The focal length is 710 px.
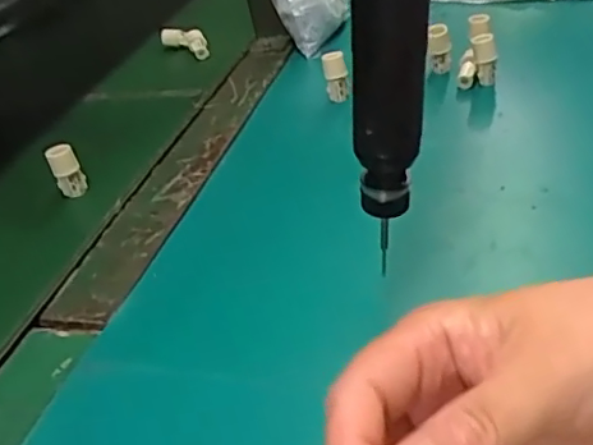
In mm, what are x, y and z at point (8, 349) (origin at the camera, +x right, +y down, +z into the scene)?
(-168, 74, 425)

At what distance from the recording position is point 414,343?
21.9cm

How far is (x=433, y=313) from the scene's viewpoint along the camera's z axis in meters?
0.227

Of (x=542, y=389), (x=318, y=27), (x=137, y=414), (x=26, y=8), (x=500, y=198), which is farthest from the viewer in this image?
(x=26, y=8)

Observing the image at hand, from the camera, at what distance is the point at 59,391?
0.383m

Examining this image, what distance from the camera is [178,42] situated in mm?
785

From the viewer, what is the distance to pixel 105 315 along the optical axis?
429 mm

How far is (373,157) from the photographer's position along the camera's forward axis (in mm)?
331

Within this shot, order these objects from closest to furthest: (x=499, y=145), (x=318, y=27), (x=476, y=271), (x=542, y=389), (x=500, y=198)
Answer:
(x=542, y=389) < (x=476, y=271) < (x=500, y=198) < (x=499, y=145) < (x=318, y=27)

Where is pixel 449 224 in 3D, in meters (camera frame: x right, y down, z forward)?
(0.099, 0.001, 0.455)

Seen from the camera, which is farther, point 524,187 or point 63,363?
point 524,187

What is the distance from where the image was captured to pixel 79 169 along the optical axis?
554 millimetres

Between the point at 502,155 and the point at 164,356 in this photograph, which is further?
the point at 502,155

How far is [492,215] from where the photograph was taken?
0.455 m

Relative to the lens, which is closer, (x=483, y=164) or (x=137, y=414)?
(x=137, y=414)

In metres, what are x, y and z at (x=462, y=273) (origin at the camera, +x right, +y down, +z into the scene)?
(0.099, 0.030, 0.423)

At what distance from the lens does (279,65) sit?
0.688 m

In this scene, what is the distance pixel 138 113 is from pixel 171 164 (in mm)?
163

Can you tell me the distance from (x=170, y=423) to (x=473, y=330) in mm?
208

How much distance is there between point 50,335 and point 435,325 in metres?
0.278

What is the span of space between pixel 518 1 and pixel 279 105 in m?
0.297

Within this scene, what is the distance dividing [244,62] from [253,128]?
0.140m

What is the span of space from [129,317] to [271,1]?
411 millimetres
